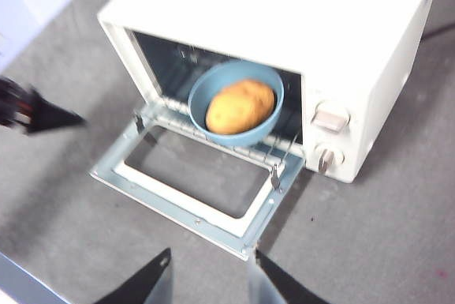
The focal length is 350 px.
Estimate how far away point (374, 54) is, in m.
0.335
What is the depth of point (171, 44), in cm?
57.2
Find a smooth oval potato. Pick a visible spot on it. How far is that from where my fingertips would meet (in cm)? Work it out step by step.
Where the fingertips would meet: at (211, 256), depth ≈ 13.4 cm
Smooth oval potato: at (241, 106), depth ≈ 43.5 cm
Ahead = object depth - fingertip depth = 43.5 - 13.4 = 30.1 cm
Right of the fingertips ≈ 3.7 cm
Down from the fingertips ≈ -12.6 cm
Distance = √(ahead² + right² + down²) = √(30.1² + 3.7² + (-12.6)²) = 32.8 cm
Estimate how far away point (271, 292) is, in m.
0.099
